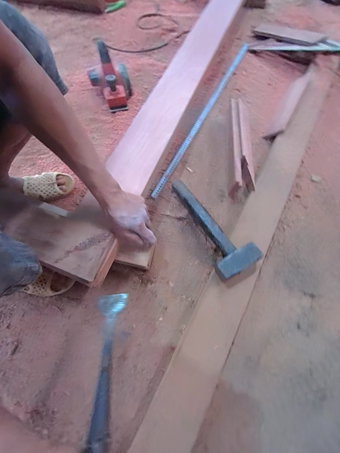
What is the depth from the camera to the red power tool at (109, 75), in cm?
63.9
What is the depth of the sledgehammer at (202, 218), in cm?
48.8
